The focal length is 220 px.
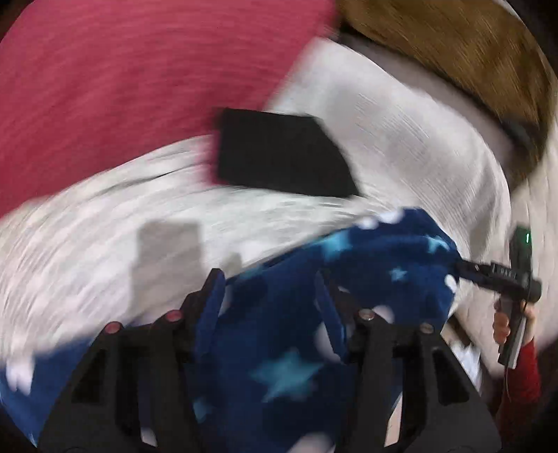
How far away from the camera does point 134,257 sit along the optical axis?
239 millimetres

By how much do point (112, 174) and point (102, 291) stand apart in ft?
0.664

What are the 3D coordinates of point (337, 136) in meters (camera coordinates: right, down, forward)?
(0.147, -0.223, 0.489)

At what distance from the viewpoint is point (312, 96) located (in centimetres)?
46.4

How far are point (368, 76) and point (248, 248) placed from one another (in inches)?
19.40

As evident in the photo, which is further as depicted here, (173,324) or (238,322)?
(238,322)

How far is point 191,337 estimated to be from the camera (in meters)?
0.071

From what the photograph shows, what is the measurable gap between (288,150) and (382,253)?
0.249 metres

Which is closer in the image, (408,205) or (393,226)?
(393,226)

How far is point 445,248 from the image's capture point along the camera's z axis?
261 mm

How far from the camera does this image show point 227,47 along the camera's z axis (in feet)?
0.982

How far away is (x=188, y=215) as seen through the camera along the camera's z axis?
29.9cm

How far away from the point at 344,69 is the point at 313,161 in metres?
0.286

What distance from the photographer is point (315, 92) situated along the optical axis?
458mm

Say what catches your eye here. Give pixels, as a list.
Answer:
- brown furry throw [454,44]

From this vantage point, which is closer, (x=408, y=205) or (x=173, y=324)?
(x=173, y=324)

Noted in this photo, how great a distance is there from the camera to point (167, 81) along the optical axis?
27.5 centimetres

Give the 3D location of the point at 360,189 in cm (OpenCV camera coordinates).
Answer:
(16.9, -7.6, 41.9)
